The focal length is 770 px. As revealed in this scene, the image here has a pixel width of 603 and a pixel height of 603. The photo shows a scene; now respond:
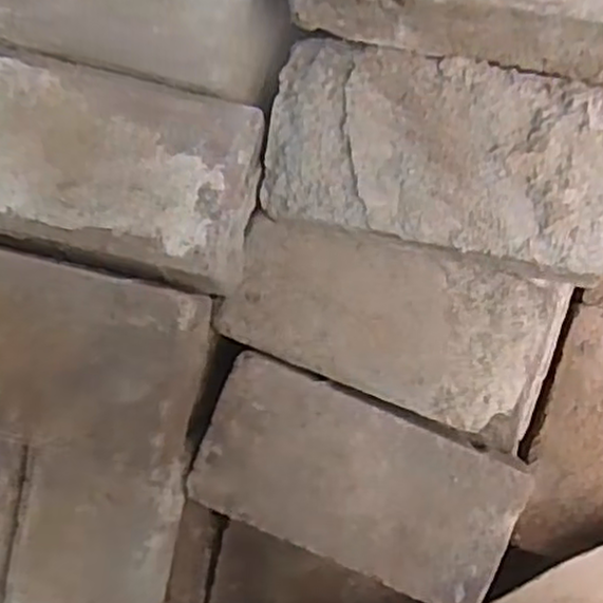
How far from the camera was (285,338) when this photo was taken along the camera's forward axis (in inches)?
19.84

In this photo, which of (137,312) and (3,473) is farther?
(3,473)

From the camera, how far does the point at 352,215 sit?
17.46 inches

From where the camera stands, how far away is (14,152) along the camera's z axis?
0.468 m

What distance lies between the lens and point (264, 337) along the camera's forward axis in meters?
0.515

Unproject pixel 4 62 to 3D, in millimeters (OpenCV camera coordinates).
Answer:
(-166, -134, 482)

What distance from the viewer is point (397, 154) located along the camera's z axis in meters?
0.433

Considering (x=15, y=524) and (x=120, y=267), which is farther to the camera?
(x=15, y=524)

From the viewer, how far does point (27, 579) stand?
53.0 cm

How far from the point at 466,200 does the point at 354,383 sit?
0.142 m

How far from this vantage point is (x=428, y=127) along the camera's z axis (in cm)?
43.3

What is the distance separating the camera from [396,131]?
1.431 ft

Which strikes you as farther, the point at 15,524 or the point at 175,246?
the point at 15,524

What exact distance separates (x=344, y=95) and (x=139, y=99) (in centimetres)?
11.8

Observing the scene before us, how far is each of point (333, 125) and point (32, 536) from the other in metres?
0.333

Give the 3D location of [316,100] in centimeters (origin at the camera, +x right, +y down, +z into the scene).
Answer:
(1.1, -11.3, 45.5)

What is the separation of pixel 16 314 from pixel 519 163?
0.290 meters

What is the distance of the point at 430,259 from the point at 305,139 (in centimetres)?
10.3

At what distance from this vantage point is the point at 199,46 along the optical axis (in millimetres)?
452

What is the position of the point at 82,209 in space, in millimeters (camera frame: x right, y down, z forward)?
(-119, -49, 457)

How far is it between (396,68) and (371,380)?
0.188 metres
